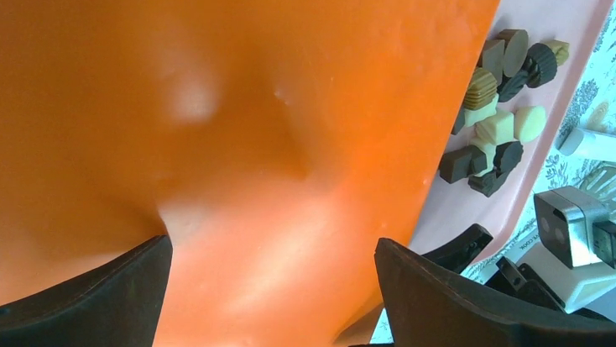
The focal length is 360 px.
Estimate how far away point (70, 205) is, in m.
0.122
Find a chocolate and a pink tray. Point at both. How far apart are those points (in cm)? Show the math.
Chocolate: at (540, 61), depth ≈ 28.5 cm
Pink tray: at (563, 17), depth ≈ 29.6 cm
Difference across the image ≈ 4.9 cm
Depth difference = 29.6 - 28.5 = 1.1 cm
Straight-line distance = √(difference across the image² + depth difference²) = √(4.9² + 1.1²) = 5.0 cm
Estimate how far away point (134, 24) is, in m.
0.102
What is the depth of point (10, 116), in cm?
10.0
